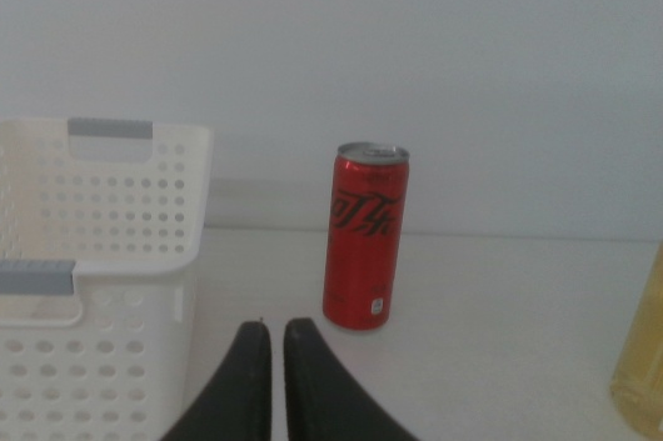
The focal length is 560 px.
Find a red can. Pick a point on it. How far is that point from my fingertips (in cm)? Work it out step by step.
Where the fingertips would meet: at (286, 355), depth ≈ 11.9 cm
Red can: at (365, 236), depth ≈ 42.3 cm
Ahead = object depth - fingertip depth = 42.3 - 11.9 = 30.4 cm
Right of the fingertips ≈ 6.9 cm
Down from the fingertips ≈ -1.6 cm
Distance = √(ahead² + right² + down²) = √(30.4² + 6.9² + (-1.6)²) = 31.2 cm
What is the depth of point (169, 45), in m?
0.572
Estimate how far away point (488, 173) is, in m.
0.635
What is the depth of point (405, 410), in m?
0.396
